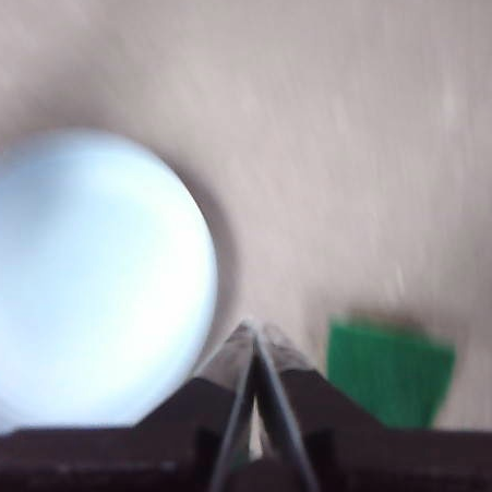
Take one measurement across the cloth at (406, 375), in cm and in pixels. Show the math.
Physical span ≈ 6.5 cm
Edges: (326, 363), (451, 382)
Apparent span = √((451 − 326)² + (382 − 363)²) = 126 px
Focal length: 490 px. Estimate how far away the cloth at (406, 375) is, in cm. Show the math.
Distance from the camera = focal length × physical span / apparent span = 490 × 6.5 / 126 = 25.3 cm
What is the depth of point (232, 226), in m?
0.338
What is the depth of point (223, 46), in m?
0.393
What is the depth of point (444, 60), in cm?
36.1
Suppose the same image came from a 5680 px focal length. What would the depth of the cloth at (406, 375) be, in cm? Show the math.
Distance from the camera = focal length × physical span / apparent span = 5680 × 6.5 / 126 = 293.0 cm
